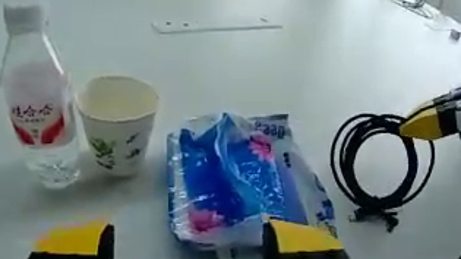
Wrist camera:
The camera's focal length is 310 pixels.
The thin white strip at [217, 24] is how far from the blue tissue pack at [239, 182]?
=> approximately 44.4 cm
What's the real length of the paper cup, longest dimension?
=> approximately 9.5 cm
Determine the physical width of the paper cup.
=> approximately 5.9 cm
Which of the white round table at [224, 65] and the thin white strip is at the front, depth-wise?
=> the white round table
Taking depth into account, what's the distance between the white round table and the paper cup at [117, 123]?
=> approximately 28.4 cm
